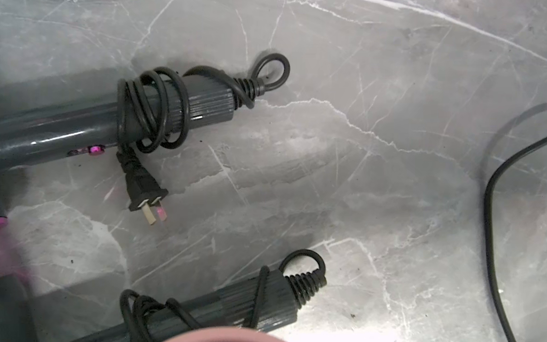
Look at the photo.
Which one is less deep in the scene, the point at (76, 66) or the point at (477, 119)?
the point at (76, 66)
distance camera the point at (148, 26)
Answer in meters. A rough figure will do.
0.23 meters
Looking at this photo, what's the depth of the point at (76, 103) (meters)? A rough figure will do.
0.18 meters
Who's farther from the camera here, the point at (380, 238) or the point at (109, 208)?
the point at (380, 238)
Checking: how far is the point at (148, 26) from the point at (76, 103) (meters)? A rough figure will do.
0.09 meters
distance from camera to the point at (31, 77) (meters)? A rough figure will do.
0.21 meters
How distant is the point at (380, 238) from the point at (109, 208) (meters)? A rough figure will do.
0.21 meters
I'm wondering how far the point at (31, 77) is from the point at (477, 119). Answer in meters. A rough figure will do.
0.36 meters
